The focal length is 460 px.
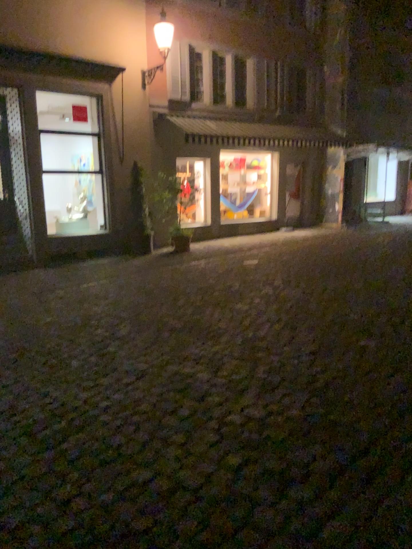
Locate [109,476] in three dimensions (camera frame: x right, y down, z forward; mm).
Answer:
(-523, 1136, 2488)

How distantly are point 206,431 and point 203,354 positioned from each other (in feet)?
4.64

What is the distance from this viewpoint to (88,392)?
360 cm

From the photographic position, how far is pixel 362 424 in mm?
2781

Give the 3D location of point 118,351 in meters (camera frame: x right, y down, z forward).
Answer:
(-0.86, 0.82, 4.48)

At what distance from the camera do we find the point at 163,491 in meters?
2.33

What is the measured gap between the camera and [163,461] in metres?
2.60

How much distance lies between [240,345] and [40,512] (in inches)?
101

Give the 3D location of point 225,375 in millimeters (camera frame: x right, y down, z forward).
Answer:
(167, 883, 3756)

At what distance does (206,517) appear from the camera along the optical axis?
2123 millimetres

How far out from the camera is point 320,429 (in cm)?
281

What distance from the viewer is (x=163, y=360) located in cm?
418

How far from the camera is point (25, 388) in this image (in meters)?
3.78

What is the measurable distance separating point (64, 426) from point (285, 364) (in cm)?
184

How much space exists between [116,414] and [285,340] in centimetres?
193

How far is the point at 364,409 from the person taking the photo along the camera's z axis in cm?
299
